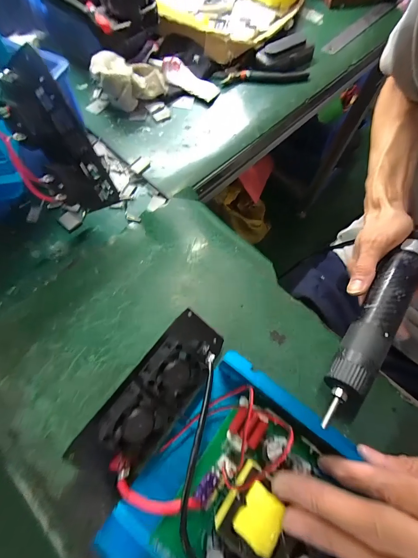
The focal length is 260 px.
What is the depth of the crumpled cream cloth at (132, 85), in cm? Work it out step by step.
Opposite edges: (89, 67), (165, 93)
Real span ≈ 11.5 cm
Apparent span = √((165 - 89)² + (93 - 67)²) = 80 px
Distance from the camera = focal length × real span / apparent span = 260 × 11.5 / 80 = 37.4 cm
